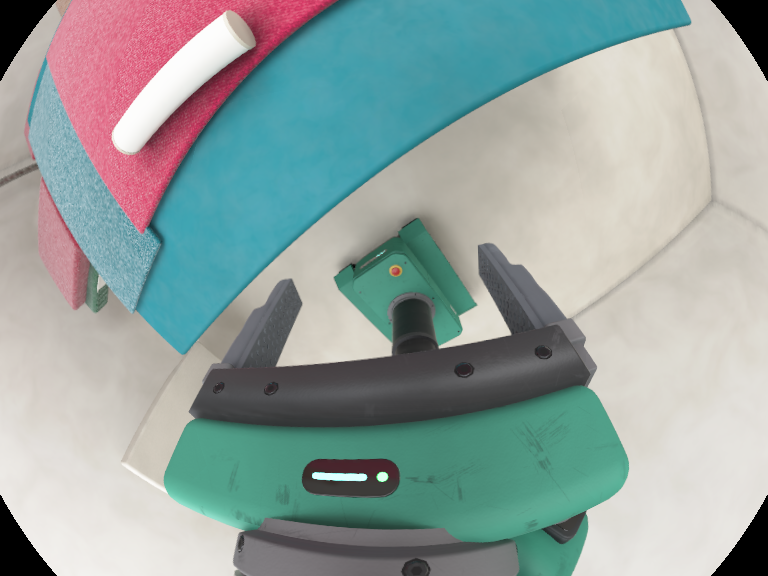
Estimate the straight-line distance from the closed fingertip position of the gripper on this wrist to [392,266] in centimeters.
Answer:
81.5

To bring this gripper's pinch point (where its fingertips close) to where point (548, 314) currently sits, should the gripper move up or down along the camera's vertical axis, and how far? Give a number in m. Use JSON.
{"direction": "down", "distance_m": 0.017}

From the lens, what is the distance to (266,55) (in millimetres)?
237

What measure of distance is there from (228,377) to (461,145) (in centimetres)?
111.2

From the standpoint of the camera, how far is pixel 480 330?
143.7cm

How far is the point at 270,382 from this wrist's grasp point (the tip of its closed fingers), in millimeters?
99

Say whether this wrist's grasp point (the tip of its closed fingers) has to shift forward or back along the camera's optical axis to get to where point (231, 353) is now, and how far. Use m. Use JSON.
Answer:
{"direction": "back", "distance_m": 0.053}

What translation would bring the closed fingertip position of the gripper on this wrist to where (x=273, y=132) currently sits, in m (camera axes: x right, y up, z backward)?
(-0.160, 0.218, -0.158)

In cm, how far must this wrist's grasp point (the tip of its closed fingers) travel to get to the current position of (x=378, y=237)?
102.8

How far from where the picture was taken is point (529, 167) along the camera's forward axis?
37.36 inches

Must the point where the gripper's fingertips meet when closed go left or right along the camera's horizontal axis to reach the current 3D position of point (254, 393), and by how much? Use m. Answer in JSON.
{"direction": "left", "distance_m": 0.036}

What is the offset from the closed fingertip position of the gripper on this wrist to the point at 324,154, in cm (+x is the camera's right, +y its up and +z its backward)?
(-8.4, 18.1, -17.9)

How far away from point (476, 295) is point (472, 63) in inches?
46.03

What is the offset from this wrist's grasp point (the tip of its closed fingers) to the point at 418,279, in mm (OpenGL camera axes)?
(131, 25, -840)

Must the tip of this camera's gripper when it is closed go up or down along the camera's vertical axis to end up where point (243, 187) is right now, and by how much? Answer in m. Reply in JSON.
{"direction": "up", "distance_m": 0.152}

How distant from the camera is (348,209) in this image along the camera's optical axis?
109.0 centimetres

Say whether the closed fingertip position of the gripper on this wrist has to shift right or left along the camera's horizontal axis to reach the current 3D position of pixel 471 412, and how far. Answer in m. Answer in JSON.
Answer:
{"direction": "right", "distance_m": 0.018}

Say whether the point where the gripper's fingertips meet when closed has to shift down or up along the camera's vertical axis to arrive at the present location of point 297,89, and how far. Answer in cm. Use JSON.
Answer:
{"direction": "up", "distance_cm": 26.8}

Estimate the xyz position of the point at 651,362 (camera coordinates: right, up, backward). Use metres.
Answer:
(1.380, -0.384, -0.808)

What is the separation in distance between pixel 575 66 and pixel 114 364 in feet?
10.106
